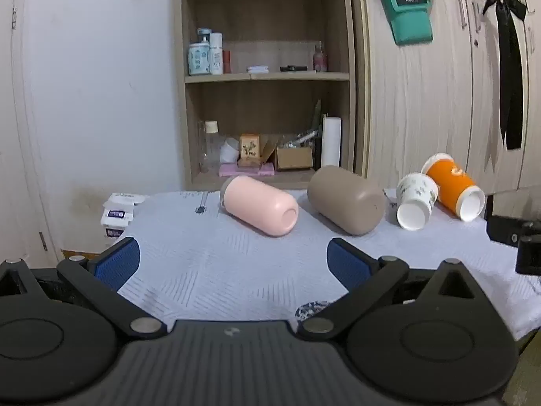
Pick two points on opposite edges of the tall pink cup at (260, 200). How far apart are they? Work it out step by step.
True size ≈ 5.7 cm
Endpoints: (249, 223), (268, 185)
Size in pixels = sqrt((268 - 249)^2 + (223 - 185)^2) = 42 px
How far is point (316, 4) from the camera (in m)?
0.890
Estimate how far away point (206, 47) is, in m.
0.747
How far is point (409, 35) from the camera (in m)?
0.591
